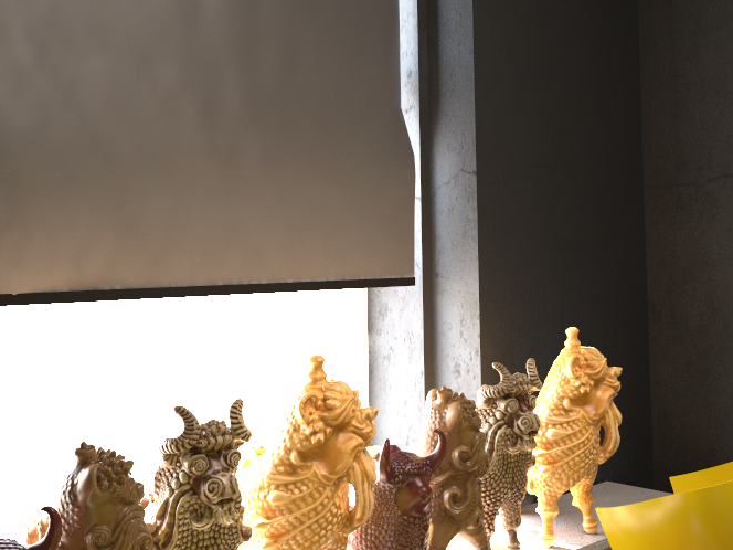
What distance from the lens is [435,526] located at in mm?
2662

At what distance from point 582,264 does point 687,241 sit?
0.52 metres

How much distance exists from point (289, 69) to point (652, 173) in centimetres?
180

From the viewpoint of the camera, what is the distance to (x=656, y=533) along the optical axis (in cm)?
247

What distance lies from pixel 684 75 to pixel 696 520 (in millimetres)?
2200

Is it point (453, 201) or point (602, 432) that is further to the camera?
point (602, 432)

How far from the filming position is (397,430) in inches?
143

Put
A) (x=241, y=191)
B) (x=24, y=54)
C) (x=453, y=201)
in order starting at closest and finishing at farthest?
(x=24, y=54) < (x=241, y=191) < (x=453, y=201)

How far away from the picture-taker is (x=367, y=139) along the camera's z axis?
3308mm

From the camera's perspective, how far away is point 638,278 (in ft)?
13.5

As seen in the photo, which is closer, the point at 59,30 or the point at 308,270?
the point at 59,30

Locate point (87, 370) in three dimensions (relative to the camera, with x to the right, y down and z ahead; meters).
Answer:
(-0.83, 0.28, 2.90)

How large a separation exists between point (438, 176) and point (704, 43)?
4.33 feet

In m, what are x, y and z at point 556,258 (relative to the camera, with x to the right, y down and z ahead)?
(0.71, -0.06, 3.72)

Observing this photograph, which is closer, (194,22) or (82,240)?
(82,240)

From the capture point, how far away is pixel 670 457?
163 inches

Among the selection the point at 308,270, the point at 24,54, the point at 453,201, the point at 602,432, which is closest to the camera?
the point at 24,54

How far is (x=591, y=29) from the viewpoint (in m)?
3.89

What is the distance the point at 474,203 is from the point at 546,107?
22.3 inches

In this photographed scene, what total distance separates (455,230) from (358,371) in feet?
2.18

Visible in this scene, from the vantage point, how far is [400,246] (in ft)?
11.3

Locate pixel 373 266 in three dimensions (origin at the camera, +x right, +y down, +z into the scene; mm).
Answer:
(24, -30, 3346)

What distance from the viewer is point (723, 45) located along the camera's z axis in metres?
3.89
